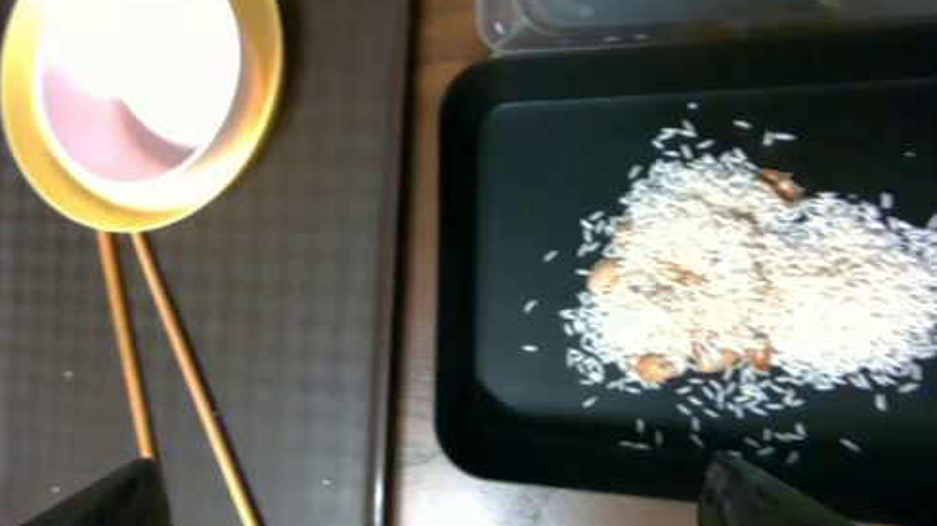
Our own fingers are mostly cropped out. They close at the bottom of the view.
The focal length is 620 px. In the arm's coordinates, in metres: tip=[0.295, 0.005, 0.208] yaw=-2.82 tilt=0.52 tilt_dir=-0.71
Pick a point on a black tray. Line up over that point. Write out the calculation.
Black tray: pixel (926, 88)
Where the gripper would land: (548, 361)
Offset right in the image ≈ 0.155 m
Offset up in the image ≈ 0.120 m
Image right, in the arm's axes = (cos(yaw), sin(yaw)) = (cos(-2.82), sin(-2.82)) = (-0.949, -0.316)
Image up, in the arm's axes = (-sin(yaw), cos(yaw)) = (0.316, -0.949)
Move = offset right × image right + offset up × image up = 0.155 × (-0.949, -0.316) + 0.120 × (0.316, -0.949) = (-0.109, -0.163) m
Target = tip + move = (0.295, 0.005) + (-0.109, -0.163) = (0.186, -0.158) m
Distance to move = √((-0.109)² + (-0.163)²) = 0.196 m
Already lined up (within 0.02 m)? 0.196 ≥ 0.02, so no
